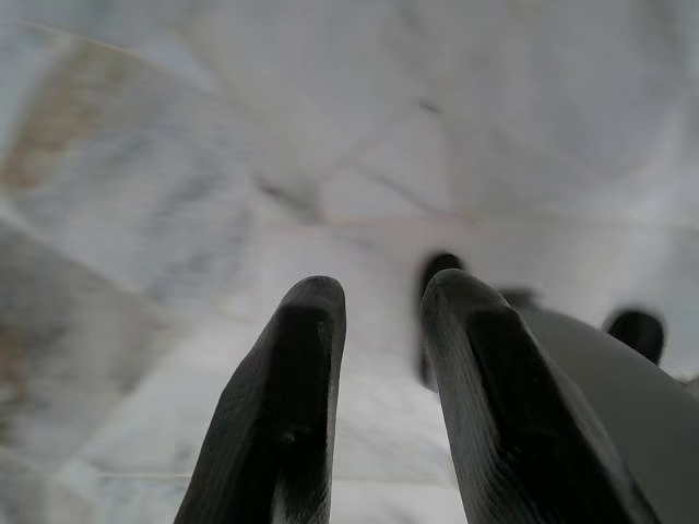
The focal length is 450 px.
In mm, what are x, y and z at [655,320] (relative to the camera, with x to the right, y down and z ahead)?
(460, 91, 674)

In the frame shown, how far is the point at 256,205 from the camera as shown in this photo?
0.672m

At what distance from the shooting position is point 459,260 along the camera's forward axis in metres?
0.666

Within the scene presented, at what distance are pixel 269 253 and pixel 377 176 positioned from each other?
199mm

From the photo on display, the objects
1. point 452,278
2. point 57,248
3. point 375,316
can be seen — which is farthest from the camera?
point 57,248

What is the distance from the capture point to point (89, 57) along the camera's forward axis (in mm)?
751

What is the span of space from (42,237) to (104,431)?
1.181ft

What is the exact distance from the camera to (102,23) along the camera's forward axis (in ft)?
2.458

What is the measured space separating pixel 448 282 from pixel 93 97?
84.9cm

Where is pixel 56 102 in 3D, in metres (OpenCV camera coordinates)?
(-0.507, -0.271, 0.755)

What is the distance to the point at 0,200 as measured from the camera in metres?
0.769

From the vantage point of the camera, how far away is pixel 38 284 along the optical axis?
78.0cm

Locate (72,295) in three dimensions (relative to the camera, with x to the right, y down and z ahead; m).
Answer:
(-0.491, 0.060, 0.774)

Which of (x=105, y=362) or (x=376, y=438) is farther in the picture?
(x=105, y=362)

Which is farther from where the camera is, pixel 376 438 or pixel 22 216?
pixel 22 216

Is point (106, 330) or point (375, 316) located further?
point (106, 330)

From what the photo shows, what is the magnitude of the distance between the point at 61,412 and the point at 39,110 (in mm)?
530

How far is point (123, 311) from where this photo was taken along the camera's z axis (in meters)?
0.757

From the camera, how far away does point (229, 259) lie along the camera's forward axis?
0.681 meters

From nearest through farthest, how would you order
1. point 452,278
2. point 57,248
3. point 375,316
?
point 452,278, point 375,316, point 57,248

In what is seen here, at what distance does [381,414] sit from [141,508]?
475 millimetres

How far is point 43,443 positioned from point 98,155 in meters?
0.526

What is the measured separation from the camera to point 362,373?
684 millimetres
